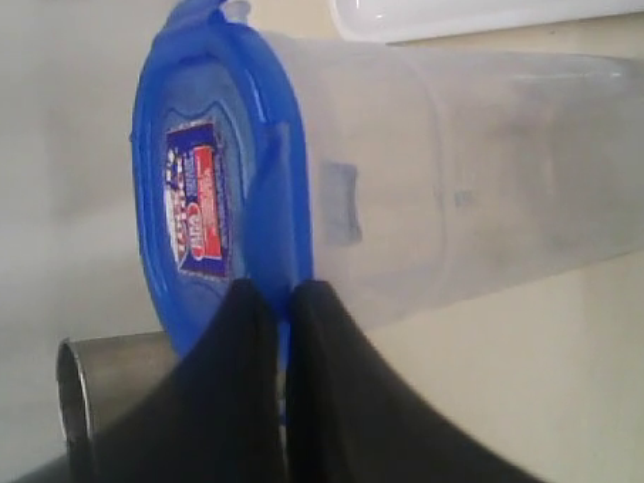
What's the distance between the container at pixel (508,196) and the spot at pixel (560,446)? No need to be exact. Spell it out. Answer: One hundred seventy millimetres.
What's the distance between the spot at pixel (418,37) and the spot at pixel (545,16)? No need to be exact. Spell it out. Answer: Seventy-seven millimetres.
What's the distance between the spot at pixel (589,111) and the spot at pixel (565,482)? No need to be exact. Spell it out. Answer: One hundred seventy-eight millimetres.
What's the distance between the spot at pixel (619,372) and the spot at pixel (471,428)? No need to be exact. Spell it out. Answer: One hundred millimetres.
